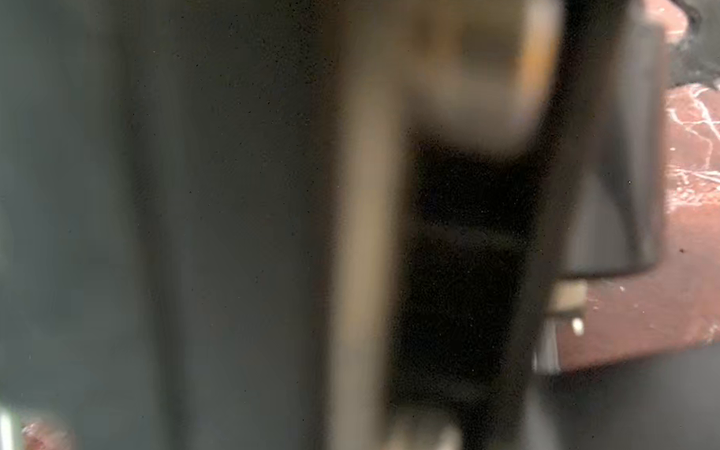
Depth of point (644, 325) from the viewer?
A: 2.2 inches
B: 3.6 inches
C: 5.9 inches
C

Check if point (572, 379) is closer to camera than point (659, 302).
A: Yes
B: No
A

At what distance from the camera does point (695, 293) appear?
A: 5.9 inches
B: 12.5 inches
A

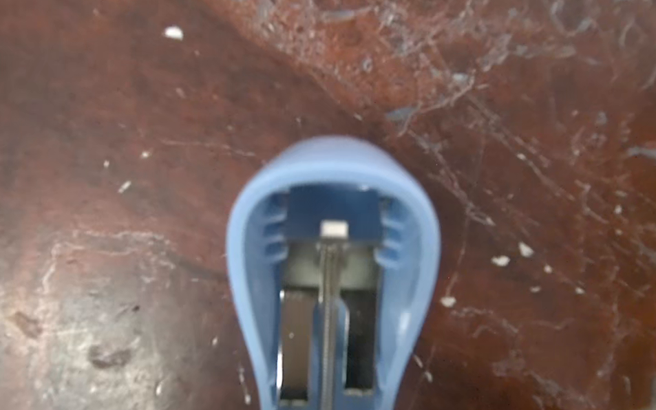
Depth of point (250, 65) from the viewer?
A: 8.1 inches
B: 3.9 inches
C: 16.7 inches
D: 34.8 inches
B

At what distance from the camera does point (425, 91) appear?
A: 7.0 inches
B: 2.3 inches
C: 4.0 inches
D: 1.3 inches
C

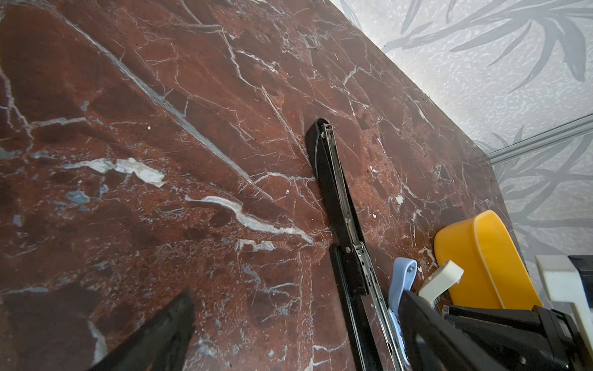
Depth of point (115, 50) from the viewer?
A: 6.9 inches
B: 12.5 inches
A

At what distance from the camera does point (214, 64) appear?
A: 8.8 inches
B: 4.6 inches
A

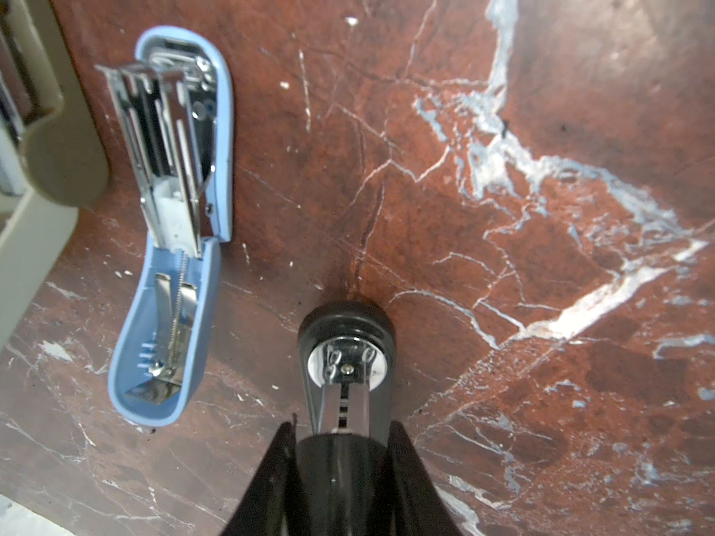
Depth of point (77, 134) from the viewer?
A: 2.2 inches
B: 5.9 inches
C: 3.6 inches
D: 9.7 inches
C

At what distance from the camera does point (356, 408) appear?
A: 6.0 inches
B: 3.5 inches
B

